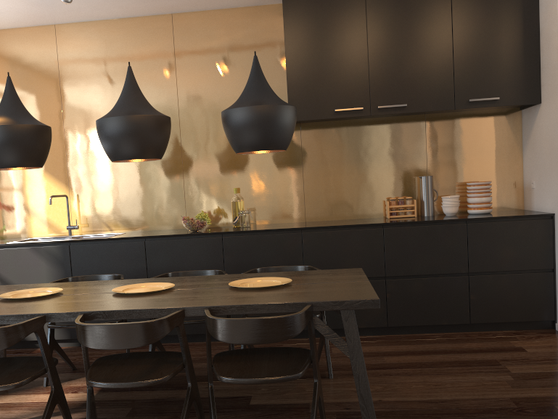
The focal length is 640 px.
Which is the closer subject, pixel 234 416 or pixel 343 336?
pixel 234 416

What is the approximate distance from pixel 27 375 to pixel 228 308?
1.02m

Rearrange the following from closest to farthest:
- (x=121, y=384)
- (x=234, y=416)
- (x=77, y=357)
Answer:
(x=121, y=384), (x=234, y=416), (x=77, y=357)

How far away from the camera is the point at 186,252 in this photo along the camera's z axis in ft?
16.7

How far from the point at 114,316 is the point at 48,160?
3245 millimetres

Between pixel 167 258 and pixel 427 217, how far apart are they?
2.15 m

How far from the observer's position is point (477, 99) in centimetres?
511

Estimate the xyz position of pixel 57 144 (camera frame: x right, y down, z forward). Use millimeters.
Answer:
(-2024, -590, 5818)

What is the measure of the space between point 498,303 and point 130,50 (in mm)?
3766

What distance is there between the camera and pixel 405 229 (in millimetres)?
4986

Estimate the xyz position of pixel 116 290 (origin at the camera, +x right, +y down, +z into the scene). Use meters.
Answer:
(-0.92, 0.46, 3.58)

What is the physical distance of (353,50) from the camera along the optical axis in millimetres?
5178

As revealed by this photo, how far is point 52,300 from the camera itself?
3.40 metres

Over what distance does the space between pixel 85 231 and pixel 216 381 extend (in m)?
2.43

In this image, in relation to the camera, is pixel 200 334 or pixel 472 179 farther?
pixel 472 179

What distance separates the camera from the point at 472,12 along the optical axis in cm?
512

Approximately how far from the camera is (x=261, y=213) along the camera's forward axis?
18.8ft

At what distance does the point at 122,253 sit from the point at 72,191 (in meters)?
1.09

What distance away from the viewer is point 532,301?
4955 mm

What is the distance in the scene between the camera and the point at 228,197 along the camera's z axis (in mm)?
5754

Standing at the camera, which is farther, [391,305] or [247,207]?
[247,207]

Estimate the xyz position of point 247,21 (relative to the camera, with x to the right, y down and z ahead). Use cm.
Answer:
(-28, -163, 568)

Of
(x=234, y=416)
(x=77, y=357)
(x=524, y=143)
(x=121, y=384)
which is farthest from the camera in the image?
(x=524, y=143)
